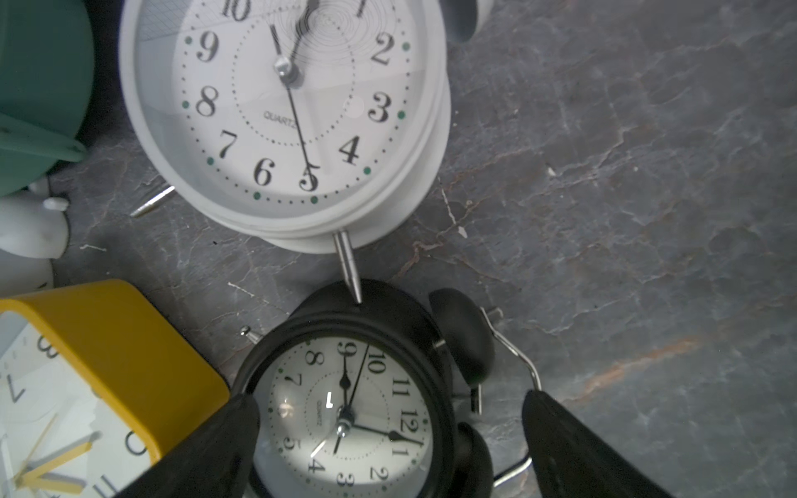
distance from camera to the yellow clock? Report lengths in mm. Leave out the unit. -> 106
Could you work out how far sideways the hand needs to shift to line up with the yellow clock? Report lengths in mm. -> left 108
